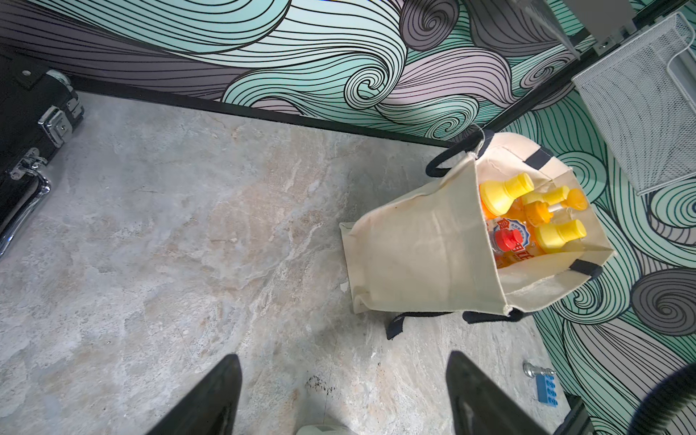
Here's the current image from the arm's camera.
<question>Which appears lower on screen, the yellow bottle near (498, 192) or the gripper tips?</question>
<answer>The gripper tips are lower in the image.</answer>
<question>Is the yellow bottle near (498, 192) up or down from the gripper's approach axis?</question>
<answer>It's down.</answer>
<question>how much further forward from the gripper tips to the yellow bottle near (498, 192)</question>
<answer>The yellow bottle near (498, 192) is 28.2 cm ahead.</answer>
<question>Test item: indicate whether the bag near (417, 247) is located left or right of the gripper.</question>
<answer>Hmm, right.</answer>
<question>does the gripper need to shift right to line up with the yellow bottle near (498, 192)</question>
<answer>Yes.</answer>
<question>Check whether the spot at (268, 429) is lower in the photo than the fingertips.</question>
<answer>Yes.</answer>
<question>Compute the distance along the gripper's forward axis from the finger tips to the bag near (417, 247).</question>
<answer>Still 18.9 cm.</answer>
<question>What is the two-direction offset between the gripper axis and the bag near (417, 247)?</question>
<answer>Shift 9.0 cm right and 7.1 cm down.</answer>
